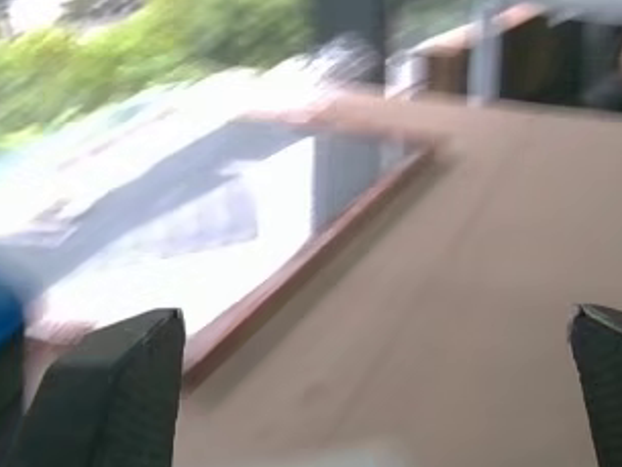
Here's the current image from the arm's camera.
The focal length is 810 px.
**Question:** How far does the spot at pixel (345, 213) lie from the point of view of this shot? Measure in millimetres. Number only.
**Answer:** 612

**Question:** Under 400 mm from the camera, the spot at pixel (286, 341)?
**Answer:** No

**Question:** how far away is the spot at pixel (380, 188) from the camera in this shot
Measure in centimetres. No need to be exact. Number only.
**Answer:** 65

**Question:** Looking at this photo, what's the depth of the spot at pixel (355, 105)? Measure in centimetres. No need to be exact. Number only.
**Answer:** 89

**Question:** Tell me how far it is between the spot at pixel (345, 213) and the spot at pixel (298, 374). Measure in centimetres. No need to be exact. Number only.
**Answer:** 19

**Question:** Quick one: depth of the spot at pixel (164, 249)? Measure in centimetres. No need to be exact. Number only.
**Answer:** 55

